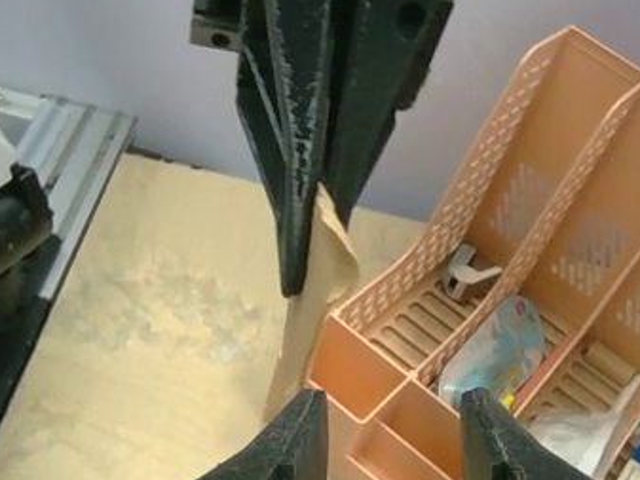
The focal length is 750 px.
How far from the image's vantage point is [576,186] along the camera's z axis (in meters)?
0.647

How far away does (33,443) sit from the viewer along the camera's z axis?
564 mm

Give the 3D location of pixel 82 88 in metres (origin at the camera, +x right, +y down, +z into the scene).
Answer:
(-0.248, -0.157, 0.836)

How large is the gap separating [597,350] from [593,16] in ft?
1.071

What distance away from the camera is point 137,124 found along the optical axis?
85.7 centimetres

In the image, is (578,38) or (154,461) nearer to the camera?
(154,461)

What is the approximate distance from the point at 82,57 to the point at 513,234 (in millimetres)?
475

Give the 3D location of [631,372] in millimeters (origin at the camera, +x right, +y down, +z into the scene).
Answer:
(315, 133, 719)

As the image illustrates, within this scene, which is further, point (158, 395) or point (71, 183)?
point (71, 183)

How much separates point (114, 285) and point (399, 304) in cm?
26.4

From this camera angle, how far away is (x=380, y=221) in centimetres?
83.3

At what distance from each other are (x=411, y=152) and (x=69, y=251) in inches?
14.58

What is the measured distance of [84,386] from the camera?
0.606 metres

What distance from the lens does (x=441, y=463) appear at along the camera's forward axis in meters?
0.567

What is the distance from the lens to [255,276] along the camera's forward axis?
730mm

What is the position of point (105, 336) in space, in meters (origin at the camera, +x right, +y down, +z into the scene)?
(-0.180, 0.083, 0.645)

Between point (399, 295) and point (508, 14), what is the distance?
0.286m

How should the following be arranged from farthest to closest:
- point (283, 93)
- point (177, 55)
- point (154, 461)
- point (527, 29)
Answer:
point (177, 55)
point (527, 29)
point (154, 461)
point (283, 93)

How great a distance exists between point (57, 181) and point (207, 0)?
55.5 cm

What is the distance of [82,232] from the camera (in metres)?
0.722

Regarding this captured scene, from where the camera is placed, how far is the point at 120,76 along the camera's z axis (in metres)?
0.821

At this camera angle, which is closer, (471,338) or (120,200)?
(471,338)

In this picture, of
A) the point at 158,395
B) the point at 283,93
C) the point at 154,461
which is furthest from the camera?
the point at 158,395
